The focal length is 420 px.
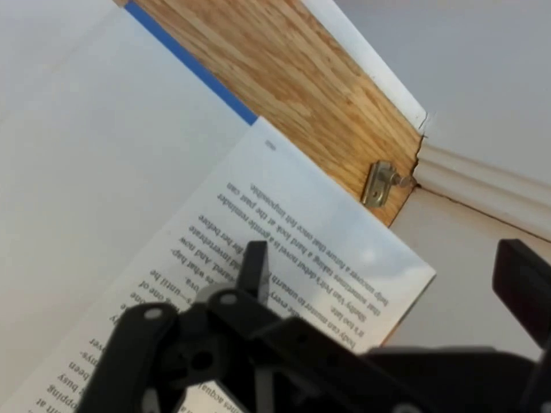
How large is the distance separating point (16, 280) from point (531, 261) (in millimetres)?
175

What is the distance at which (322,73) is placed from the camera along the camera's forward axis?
9.88 inches

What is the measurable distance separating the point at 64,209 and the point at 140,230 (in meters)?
0.027

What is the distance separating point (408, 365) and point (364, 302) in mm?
86

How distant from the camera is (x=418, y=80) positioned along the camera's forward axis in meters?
0.336

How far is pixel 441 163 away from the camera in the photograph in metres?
0.304

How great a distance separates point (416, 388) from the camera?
0.269ft

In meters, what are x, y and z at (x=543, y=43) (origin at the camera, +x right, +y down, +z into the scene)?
(0.187, -0.114, 0.283)

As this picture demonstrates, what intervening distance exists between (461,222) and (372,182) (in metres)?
0.071

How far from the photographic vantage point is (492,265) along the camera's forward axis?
0.893 ft

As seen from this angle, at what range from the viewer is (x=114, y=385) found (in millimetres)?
87

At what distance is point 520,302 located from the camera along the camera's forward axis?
0.444 ft

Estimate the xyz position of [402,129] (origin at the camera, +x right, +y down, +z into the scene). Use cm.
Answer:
(9.3, -5.6, 30.3)

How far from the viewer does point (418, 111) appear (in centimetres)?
31.4

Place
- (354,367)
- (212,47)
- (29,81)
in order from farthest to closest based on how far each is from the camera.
1. (212,47)
2. (29,81)
3. (354,367)

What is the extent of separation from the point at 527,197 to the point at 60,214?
0.844 feet

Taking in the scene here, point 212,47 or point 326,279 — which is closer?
point 326,279

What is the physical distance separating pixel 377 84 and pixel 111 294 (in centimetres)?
21.1

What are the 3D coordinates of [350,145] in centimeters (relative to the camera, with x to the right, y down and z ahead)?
(5.1, -4.1, 28.3)

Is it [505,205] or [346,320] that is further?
[505,205]

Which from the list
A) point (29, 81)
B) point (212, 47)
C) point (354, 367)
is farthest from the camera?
point (212, 47)

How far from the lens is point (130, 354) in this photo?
0.095m

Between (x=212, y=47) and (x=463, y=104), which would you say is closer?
(x=212, y=47)
